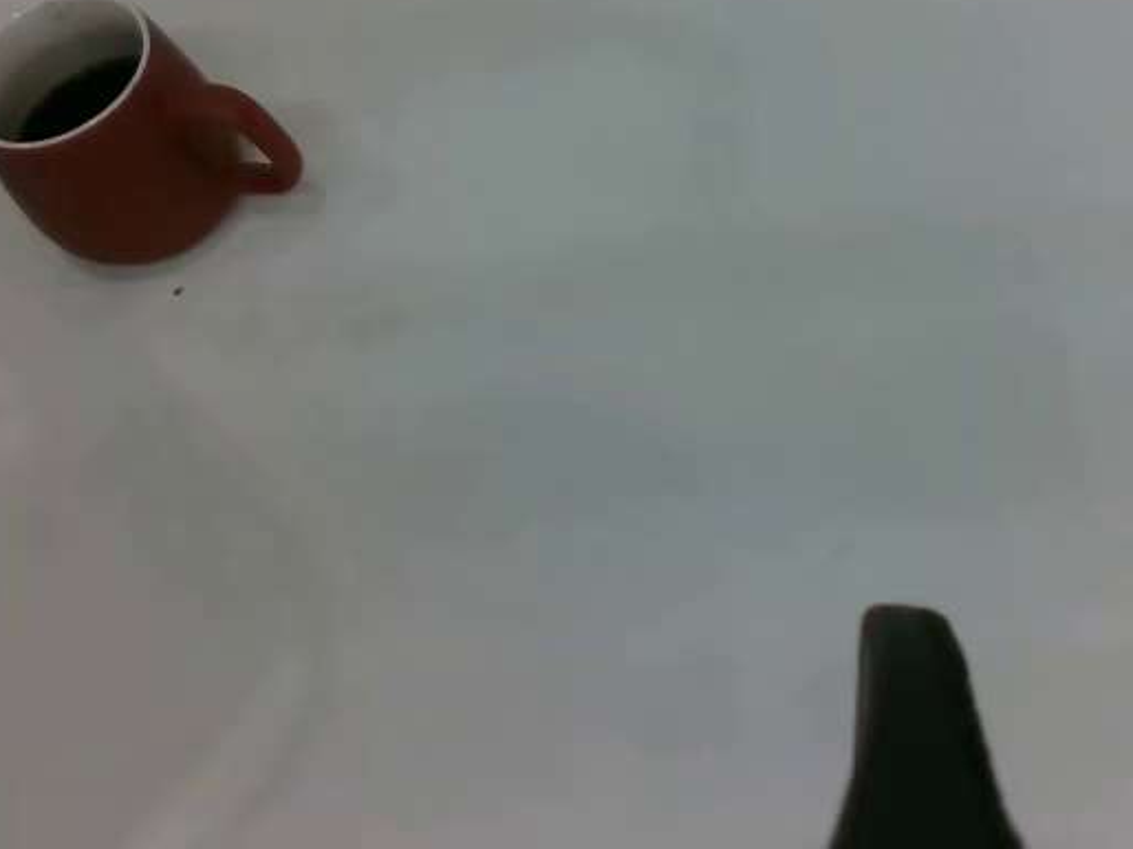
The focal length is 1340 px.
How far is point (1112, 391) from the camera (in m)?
0.52
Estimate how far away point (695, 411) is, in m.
0.54
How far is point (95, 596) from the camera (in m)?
0.53
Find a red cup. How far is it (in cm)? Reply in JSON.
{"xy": [95, 146], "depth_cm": 54.4}
